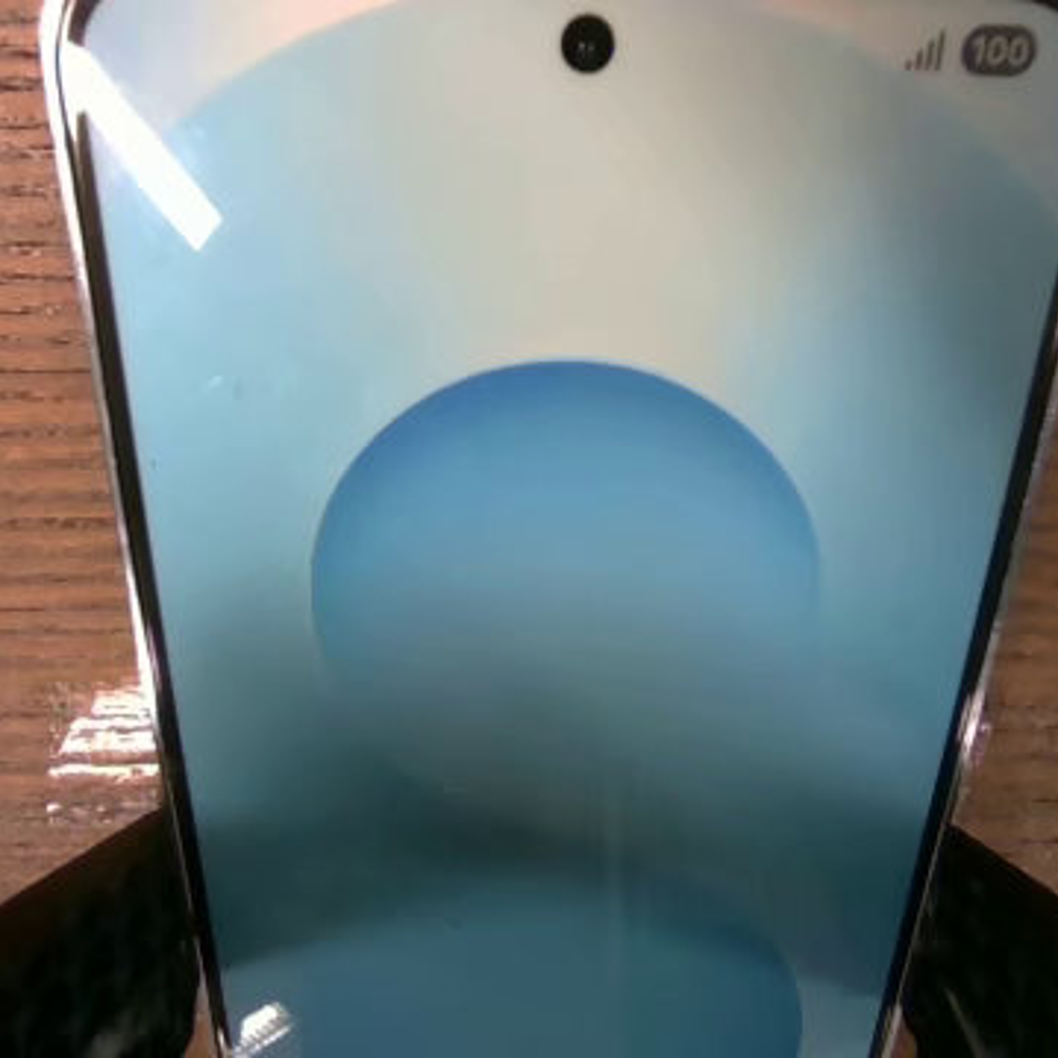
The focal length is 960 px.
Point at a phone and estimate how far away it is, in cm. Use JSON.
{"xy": [583, 283], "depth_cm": 6.3}
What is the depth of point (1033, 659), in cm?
9.0
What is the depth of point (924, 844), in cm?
8.2
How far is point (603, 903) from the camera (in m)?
0.08
